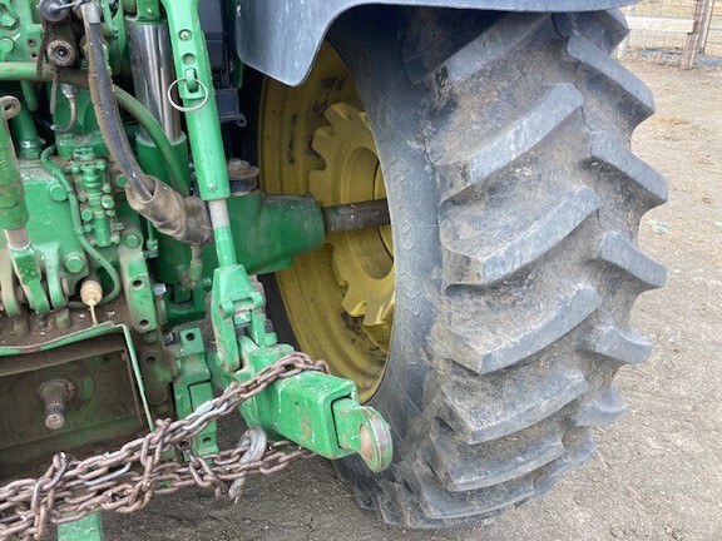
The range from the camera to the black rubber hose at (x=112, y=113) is 2.61 m.
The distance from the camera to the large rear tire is 2.46 m.
